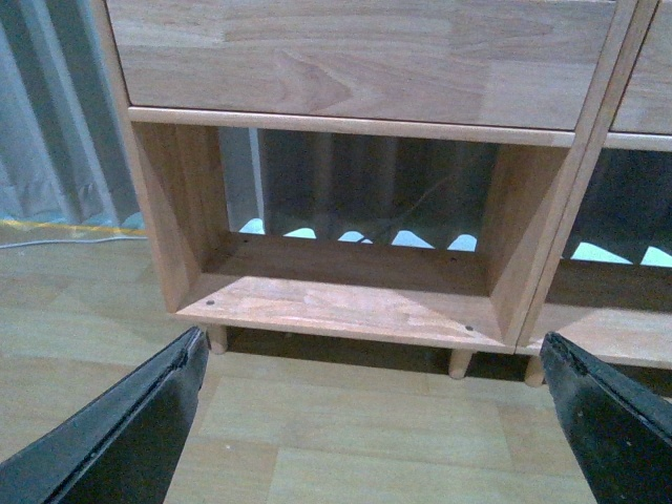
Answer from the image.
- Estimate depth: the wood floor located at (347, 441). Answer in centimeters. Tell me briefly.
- The wood floor located at (347, 441) sits about 66.0 centimeters away.
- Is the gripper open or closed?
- Open
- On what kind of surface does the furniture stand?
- A light wood-look floor
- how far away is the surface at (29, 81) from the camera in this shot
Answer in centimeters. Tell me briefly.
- About 91.5 centimeters.
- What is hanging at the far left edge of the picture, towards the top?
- It is a bluish-grey curtain hanging in folds.
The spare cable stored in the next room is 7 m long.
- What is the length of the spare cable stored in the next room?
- 7 m
